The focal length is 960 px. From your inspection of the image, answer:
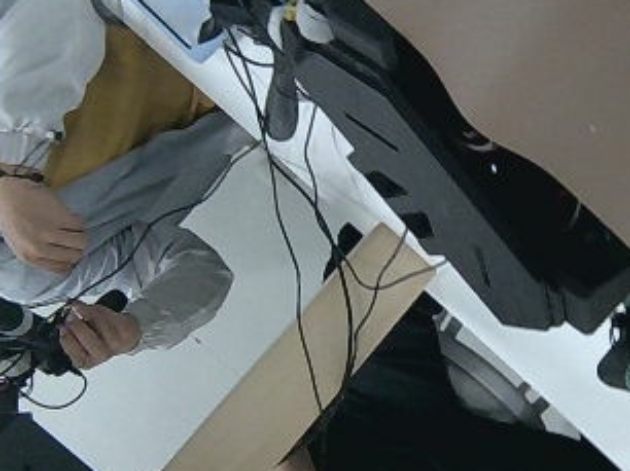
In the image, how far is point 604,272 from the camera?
1.983 feet

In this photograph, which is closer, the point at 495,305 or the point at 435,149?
the point at 435,149

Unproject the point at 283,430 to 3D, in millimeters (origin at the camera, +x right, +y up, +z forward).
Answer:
(-37, -229, 1128)

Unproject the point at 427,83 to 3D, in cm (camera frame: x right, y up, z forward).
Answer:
(6.9, 9.4, 59.3)

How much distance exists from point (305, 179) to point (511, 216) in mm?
673

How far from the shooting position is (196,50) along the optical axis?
107.2 cm

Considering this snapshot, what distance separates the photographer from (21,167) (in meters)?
1.166

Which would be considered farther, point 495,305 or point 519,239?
point 495,305

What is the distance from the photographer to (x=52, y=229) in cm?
117.0

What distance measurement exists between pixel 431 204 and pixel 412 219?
51 mm

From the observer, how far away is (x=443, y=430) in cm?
159.7

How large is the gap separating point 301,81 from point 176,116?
83.4 centimetres

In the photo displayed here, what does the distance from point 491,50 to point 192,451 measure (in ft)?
2.413

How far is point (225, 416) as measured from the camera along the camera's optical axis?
1123 millimetres

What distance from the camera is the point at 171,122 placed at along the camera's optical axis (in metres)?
1.512

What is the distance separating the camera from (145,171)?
1.494 m

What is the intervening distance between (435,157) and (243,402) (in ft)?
1.979

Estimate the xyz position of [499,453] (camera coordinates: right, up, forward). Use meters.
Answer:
(0.312, -0.373, 1.598)

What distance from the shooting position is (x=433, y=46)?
0.547m

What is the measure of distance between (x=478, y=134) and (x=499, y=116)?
0.179 ft
